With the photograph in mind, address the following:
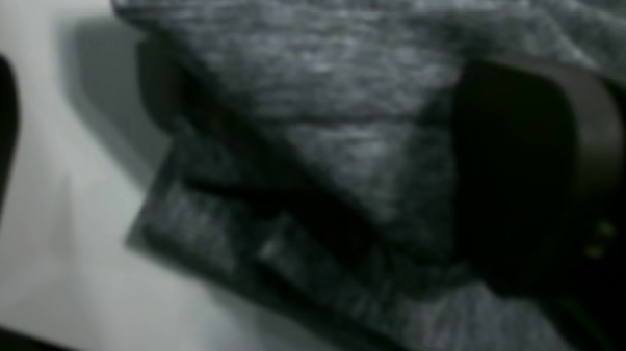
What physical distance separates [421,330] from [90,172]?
0.322 ft

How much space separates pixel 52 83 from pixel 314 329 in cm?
10.1

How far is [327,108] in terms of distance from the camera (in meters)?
0.094

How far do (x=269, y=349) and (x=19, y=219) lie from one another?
0.262 ft

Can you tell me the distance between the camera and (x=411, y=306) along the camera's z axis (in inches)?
6.09

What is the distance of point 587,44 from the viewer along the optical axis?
0.140 m

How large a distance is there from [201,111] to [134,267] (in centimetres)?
5.1

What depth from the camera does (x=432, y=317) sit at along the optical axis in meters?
0.157

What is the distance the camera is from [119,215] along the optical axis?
0.503 feet

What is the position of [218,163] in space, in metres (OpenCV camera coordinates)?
(-0.024, -0.003, 0.141)

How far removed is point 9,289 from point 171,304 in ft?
0.147

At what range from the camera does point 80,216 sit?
151 millimetres

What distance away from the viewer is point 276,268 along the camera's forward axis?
0.465ft

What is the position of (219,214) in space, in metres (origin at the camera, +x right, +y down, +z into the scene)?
(-0.025, 0.010, 0.149)

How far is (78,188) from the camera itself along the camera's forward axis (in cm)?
15.0

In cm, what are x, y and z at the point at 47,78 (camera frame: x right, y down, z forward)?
(-7.2, -2.6, 14.4)

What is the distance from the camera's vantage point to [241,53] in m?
0.091

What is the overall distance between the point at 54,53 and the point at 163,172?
1.73 inches
